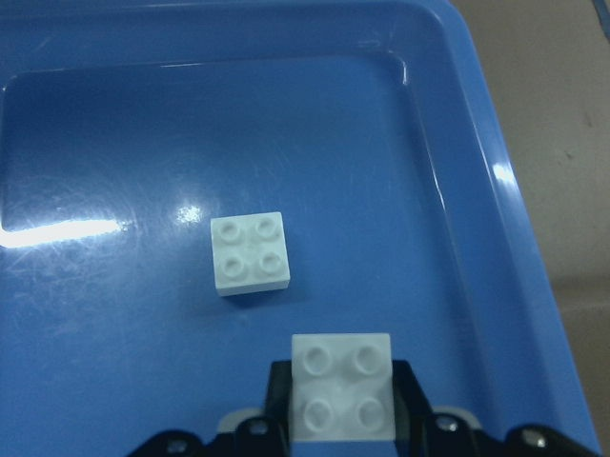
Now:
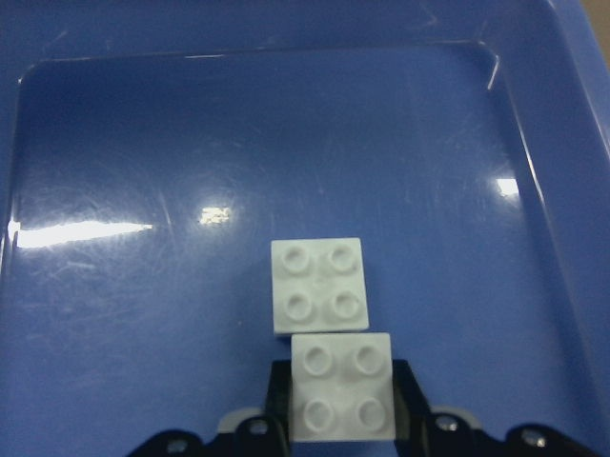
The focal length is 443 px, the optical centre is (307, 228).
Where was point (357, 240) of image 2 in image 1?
[279, 213]
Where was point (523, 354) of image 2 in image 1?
[416, 301]
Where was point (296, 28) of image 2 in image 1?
[236, 41]
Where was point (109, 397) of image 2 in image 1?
[85, 341]
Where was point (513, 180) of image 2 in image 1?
[412, 165]
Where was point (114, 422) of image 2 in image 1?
[90, 359]
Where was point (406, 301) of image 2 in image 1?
[324, 262]
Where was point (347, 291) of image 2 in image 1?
[271, 253]
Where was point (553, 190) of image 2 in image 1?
[443, 172]
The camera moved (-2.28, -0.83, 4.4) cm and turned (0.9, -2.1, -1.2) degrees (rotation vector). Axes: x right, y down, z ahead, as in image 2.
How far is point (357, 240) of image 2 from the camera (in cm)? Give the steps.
Match in image 1: (279, 213)
Lens distortion: small
With the camera's turn undone = (279, 213) rotated by (-0.9, 2.1, 1.2) degrees = (296, 220)
Disparity in x = 296 − 357 = -61 px
Pixels from centre = 296 − 307 = -11 px
Depth = (focal length × move right − pixels from centre × move ahead) / disparity = (443 × (-2.28) − (-11) × 4.4) / (-61) = (-1010.04 − (-48.4)) / (-61) = -961.64 / (-61) = 15.8 cm
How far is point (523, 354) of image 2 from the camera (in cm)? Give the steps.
Match in image 1: (416, 301)
Lens distortion: small
With the camera's turn undone = (416, 301) rotated by (-0.9, 2.1, 1.2) degrees = (432, 311)
Disparity in x = 432 − 523 = -91 px
Pixels from centre = 432 − 307 = 125 px
Depth = (focal length × move right − pixels from centre × move ahead) / disparity = (443 × (-2.28) − 125 × 4.4) / (-91) = (-1010.04 − 550) / (-91) = -1560.04 / (-91) = 17.1 cm
